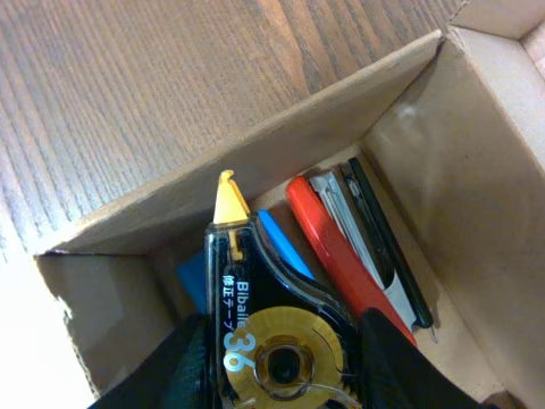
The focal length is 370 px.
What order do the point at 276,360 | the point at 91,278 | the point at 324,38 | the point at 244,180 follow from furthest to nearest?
the point at 324,38 > the point at 244,180 > the point at 91,278 > the point at 276,360

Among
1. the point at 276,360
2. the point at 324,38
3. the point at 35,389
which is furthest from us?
the point at 324,38

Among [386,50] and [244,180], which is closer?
[244,180]

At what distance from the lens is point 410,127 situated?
0.15 m

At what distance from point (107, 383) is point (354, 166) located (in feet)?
0.47

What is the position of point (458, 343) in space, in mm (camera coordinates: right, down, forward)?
(101, 76, 195)

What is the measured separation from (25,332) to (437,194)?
0.21 metres

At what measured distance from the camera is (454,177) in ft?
0.47

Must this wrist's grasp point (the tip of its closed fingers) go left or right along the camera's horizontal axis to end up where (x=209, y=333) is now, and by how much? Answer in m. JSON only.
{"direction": "left", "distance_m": 0.018}

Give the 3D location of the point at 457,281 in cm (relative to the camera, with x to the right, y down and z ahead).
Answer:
(9.3, 3.9, 18.1)

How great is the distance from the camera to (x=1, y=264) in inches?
7.49

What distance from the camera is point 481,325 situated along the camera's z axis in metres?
0.18

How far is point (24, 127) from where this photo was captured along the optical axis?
20.1cm

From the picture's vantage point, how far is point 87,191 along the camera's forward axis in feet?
0.65

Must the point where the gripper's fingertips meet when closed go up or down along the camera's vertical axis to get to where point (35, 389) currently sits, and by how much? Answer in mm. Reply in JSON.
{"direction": "down", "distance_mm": 55}

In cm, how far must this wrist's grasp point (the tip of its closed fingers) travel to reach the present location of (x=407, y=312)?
10.8

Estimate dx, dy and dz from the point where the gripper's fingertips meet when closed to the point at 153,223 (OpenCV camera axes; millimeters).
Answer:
(-44, -28, 33)

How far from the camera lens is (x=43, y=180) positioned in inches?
7.78

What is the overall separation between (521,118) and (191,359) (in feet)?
0.39

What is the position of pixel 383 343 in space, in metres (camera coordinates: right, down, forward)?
(0.023, 0.029, 0.075)

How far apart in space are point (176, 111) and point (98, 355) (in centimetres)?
14.2

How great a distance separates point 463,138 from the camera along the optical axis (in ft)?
0.42

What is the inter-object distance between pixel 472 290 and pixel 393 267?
38 millimetres

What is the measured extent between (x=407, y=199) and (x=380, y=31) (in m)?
0.11

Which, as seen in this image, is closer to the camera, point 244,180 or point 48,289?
point 48,289

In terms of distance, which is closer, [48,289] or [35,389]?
[48,289]

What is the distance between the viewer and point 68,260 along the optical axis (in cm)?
10.6
